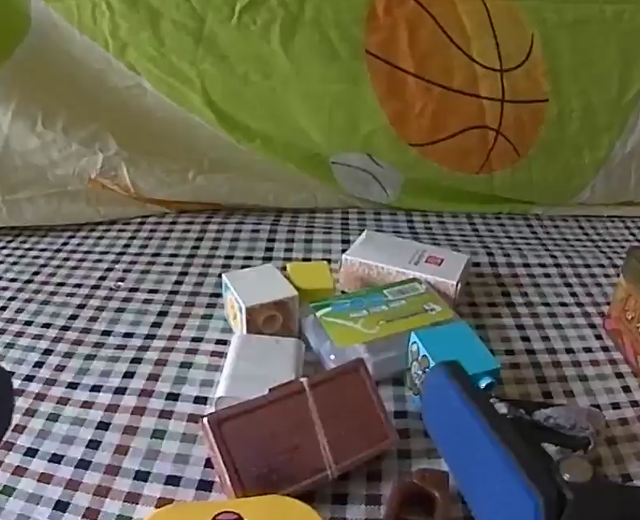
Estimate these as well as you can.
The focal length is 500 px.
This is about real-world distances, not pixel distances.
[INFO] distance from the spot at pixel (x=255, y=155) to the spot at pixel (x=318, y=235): 3.2 in
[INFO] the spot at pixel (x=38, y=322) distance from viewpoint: 10.7 in
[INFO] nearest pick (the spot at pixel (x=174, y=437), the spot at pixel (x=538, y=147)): the spot at pixel (x=174, y=437)
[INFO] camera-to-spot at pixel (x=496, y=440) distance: 3.4 in
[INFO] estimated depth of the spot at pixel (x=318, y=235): 15.1 in
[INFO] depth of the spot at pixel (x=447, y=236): 15.4 in
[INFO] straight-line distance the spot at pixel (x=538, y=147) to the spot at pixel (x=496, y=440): 13.6 in
